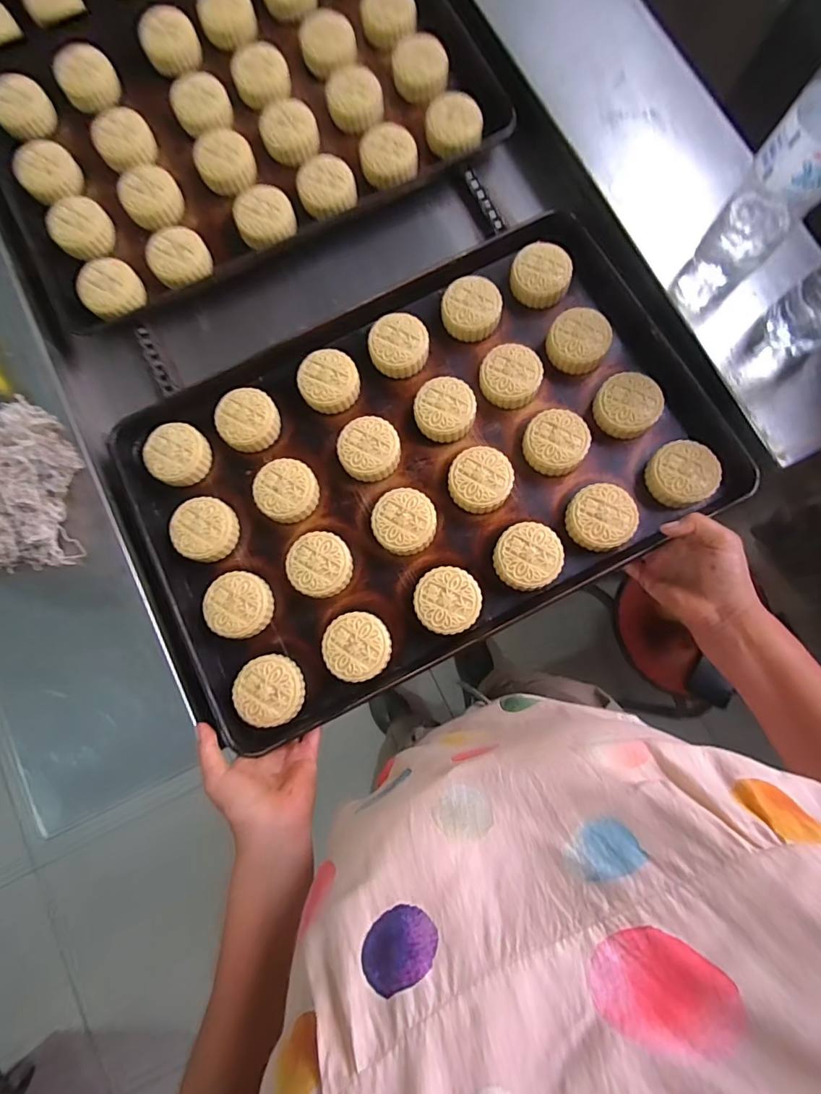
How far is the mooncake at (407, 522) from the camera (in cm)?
50.7
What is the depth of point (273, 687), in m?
0.465
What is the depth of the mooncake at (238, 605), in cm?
49.7
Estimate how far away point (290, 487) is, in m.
0.506
